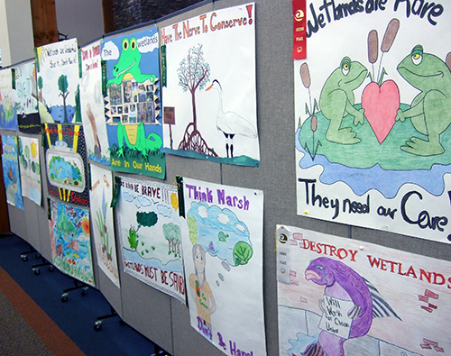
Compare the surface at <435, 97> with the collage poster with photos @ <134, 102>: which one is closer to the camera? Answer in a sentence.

Looking at the surface at <435, 97> and the collage poster with photos @ <134, 102>, the camera sits closer to the surface at <435, 97>.

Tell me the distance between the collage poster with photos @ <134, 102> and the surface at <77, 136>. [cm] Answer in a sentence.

The real-world distance between the collage poster with photos @ <134, 102> and the surface at <77, 136> is approximately 89 cm.

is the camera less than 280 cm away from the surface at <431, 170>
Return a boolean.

true

